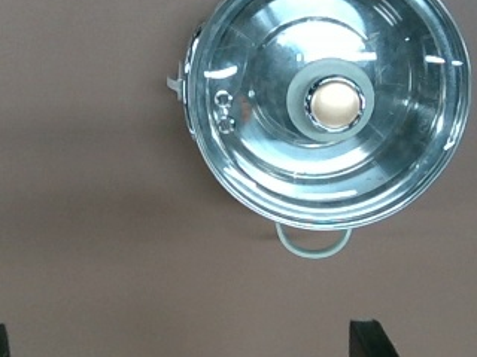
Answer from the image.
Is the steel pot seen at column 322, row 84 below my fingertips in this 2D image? no
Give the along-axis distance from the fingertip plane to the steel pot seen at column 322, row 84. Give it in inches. 11.2
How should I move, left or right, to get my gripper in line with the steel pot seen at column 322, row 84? right
